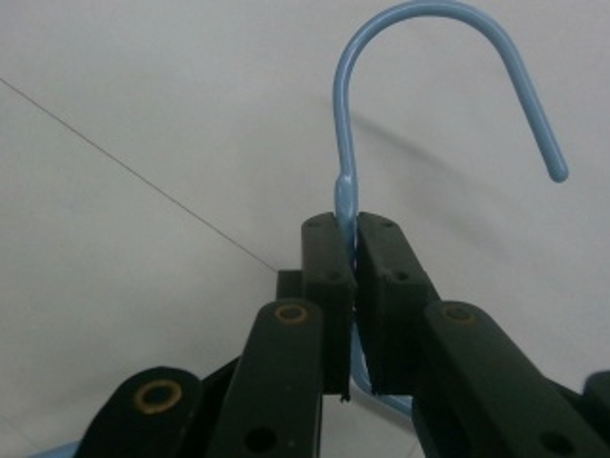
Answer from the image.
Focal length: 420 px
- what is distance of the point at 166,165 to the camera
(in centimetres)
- approx. 15 cm
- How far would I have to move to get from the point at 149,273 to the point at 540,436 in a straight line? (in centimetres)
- approx. 13 cm
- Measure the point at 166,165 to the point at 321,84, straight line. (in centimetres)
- approx. 7 cm
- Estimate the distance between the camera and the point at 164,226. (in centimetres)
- approx. 15 cm
